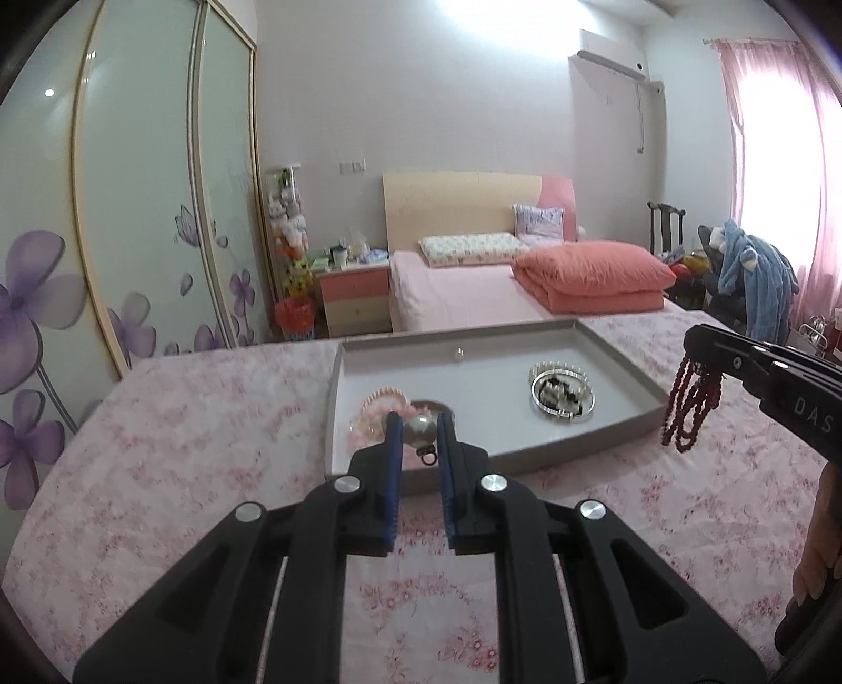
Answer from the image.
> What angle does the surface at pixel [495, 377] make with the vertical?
89 degrees
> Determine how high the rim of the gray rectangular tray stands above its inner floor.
1.2 in
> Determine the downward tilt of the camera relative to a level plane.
27 degrees
